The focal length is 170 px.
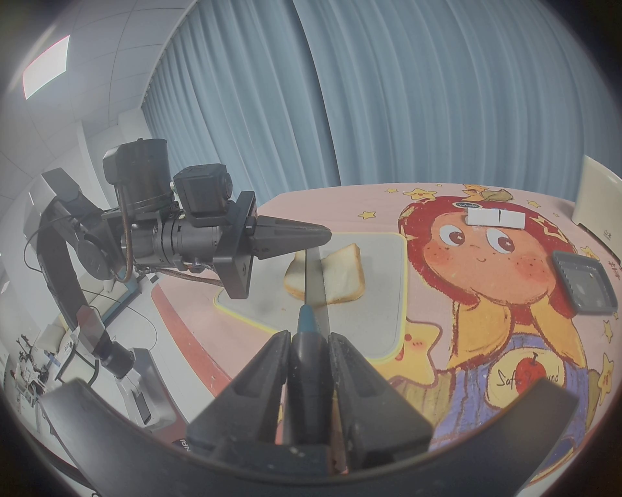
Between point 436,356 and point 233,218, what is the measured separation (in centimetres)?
20.2

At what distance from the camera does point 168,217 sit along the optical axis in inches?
4.82

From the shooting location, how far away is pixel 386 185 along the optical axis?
1.497 feet

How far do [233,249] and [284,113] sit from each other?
3.877 ft

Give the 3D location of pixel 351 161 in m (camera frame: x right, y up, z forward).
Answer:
(0.240, 0.521, 0.919)

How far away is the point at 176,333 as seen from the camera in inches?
7.45

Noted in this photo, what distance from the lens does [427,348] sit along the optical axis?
11.2cm

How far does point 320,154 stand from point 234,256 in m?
1.036

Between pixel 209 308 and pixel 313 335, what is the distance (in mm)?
209

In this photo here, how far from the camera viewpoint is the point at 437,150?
66.3cm

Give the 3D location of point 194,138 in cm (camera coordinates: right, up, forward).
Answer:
(-128.5, 121.7, 141.2)

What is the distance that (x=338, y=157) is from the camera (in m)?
0.909

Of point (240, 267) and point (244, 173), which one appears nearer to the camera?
point (240, 267)

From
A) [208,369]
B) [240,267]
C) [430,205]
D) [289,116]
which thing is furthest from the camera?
[289,116]

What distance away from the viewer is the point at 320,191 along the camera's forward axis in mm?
566

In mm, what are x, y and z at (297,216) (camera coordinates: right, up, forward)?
(-36, 82, 418)

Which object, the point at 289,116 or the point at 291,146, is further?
the point at 291,146

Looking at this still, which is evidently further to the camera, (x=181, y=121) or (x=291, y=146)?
(x=181, y=121)

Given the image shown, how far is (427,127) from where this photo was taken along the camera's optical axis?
2.041 ft

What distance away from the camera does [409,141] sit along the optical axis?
0.707m

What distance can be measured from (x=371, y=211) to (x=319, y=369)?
326 millimetres

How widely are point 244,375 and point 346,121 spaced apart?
1.085 m

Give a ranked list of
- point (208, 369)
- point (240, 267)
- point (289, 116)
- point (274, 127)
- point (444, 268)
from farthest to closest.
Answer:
point (274, 127) > point (289, 116) > point (444, 268) > point (208, 369) > point (240, 267)
